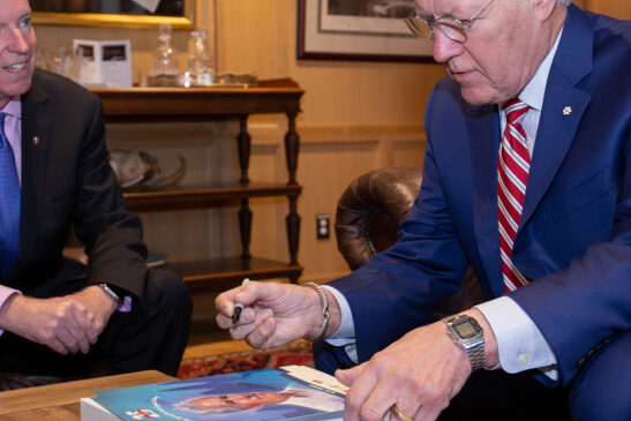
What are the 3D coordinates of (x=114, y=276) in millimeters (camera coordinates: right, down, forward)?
(-480, 157, 2252)

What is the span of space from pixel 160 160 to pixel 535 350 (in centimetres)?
393

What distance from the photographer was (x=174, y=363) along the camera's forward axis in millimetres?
2384

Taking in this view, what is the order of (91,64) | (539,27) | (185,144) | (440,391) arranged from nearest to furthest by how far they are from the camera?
1. (440,391)
2. (539,27)
3. (91,64)
4. (185,144)

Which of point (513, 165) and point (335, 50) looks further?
point (335, 50)

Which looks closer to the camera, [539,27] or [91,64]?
[539,27]

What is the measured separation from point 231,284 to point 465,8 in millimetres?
3249

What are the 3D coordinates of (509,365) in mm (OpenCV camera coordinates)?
(249, 199, 1228)

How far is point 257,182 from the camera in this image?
511 cm

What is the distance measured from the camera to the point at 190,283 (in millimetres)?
4395

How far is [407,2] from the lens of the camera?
590 centimetres

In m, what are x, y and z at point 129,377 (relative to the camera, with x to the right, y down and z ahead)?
(-0.33, 0.30, 1.67)

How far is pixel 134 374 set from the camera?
1685 mm

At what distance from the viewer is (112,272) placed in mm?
2262

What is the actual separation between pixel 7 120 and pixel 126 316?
59 centimetres

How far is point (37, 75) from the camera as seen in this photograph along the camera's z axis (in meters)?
2.52

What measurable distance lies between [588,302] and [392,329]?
494 mm

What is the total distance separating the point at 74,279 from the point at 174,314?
289 mm

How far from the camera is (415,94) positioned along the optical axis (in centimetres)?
609

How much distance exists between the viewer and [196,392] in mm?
1282

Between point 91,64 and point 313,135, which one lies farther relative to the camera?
point 313,135

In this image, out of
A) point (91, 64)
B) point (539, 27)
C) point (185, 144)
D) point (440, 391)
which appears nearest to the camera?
point (440, 391)

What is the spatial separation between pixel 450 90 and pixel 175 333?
0.99 m
